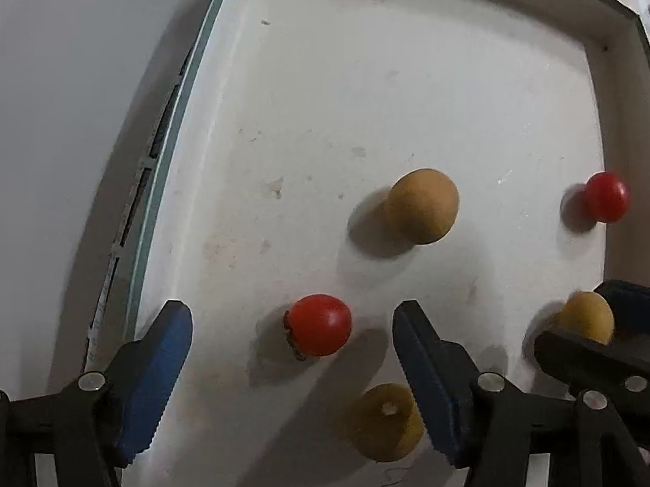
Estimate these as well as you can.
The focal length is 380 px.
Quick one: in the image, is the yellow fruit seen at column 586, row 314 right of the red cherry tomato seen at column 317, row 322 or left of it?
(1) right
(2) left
1
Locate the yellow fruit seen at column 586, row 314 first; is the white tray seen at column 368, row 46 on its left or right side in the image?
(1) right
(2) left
2
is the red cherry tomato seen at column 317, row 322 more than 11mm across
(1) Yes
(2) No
1
